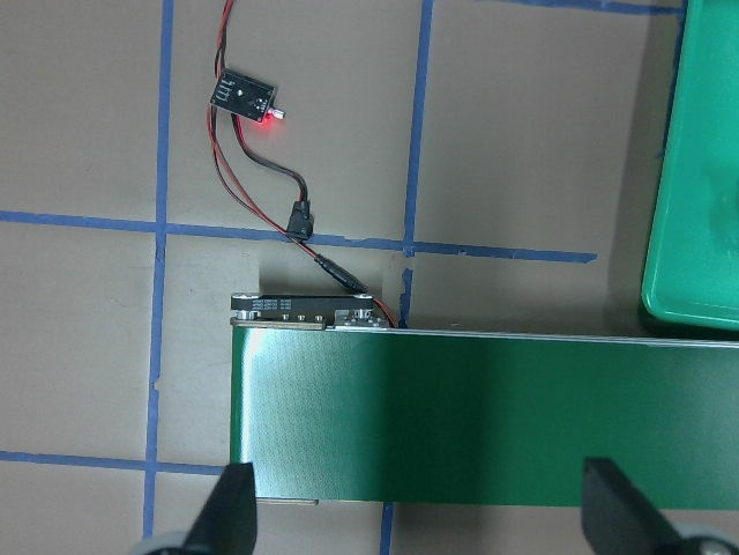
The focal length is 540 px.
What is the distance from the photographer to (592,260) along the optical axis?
526mm

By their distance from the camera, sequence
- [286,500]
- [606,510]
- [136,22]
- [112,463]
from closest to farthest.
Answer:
[606,510] < [286,500] < [136,22] < [112,463]

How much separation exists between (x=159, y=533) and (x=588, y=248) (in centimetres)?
51.7

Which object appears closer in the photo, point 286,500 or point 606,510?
point 606,510

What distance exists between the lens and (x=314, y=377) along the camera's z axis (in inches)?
17.95

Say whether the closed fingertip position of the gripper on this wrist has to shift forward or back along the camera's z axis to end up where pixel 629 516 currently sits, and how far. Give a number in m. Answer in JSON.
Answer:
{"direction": "back", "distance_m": 0.044}

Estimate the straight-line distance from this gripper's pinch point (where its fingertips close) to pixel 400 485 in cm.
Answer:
32.7

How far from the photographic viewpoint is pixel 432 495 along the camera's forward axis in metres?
0.47

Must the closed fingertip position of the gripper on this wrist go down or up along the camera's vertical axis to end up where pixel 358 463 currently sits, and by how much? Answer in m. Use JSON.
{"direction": "down", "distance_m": 0.101}

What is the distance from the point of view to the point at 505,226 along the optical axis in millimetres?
521

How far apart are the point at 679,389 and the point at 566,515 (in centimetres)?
18.2

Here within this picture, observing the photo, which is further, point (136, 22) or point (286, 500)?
point (136, 22)

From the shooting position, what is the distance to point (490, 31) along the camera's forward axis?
1.652 ft

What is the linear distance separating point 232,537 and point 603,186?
49.5 centimetres

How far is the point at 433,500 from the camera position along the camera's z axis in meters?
0.47

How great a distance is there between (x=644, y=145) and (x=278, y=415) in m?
0.43

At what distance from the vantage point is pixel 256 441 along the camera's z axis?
18.06 inches

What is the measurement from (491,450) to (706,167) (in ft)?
1.12

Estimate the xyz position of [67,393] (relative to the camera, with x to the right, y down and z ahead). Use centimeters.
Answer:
(-30.2, 11.3, 52.9)

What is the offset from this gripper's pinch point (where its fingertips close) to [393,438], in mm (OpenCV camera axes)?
(5, 79, 301)

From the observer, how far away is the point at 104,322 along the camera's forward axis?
52.3 centimetres

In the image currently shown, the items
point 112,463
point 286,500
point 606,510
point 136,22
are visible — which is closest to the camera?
point 606,510

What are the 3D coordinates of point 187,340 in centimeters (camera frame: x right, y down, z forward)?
(-18.1, 6.0, 52.5)

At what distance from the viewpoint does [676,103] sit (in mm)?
494

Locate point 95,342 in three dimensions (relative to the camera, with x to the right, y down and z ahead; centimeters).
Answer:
(-27.2, 6.2, 52.4)

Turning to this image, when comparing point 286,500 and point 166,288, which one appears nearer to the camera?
point 286,500

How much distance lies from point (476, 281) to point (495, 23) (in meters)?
0.24
